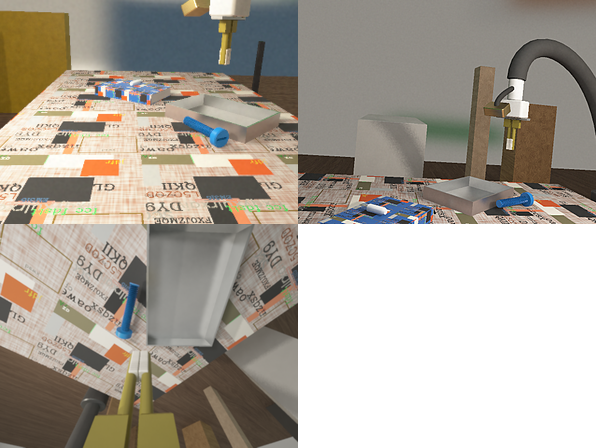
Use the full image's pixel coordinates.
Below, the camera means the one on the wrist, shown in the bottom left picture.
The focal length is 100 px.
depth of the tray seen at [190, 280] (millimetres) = 216
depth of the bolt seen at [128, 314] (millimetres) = 222
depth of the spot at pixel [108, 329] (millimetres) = 266
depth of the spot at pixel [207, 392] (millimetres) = 1474
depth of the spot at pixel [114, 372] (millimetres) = 336
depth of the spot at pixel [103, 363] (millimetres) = 318
